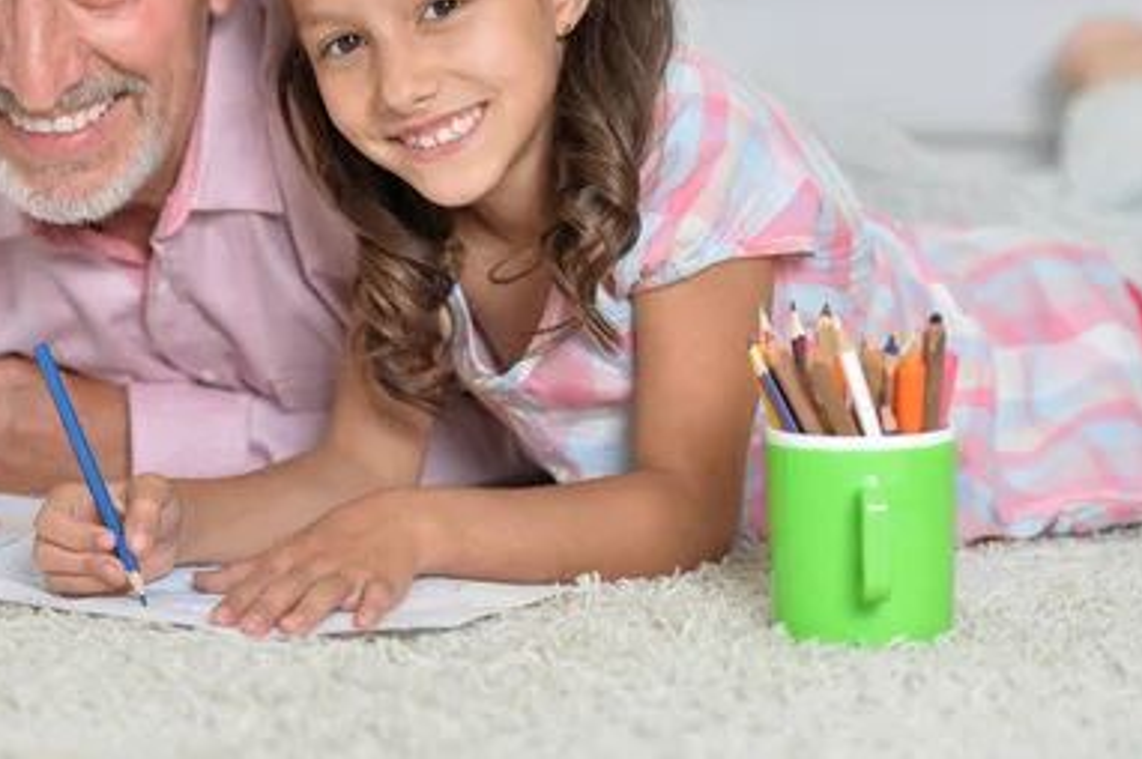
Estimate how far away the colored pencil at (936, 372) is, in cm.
182.6
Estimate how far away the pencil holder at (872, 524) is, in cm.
181.9
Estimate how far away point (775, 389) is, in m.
1.832
